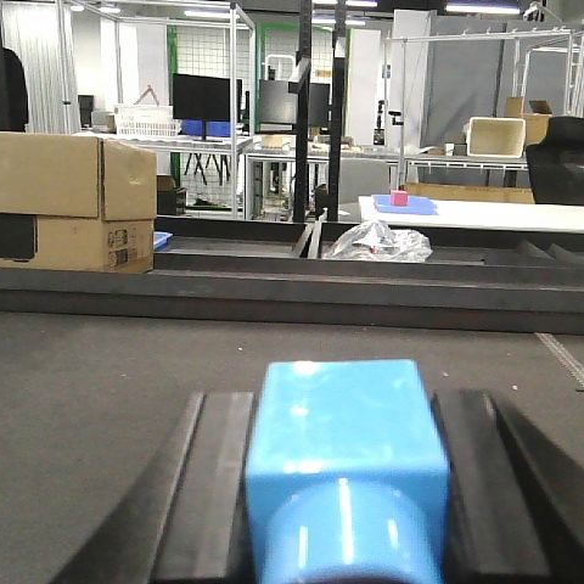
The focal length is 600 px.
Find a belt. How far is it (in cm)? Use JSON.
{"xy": [74, 366], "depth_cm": 81.8}
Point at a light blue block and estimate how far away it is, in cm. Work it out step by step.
Pixel: (344, 433)
Opposite edges: (245, 472), (449, 472)
Size in the image = 449 - 245 = 204 px
Actual size ≈ 2.8 cm
Distance = focal length × actual size / size in the image = 600 × 2.8 / 204 = 8.2 cm
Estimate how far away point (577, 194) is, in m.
2.81
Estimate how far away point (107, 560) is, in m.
0.07
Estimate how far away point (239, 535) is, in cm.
7.9
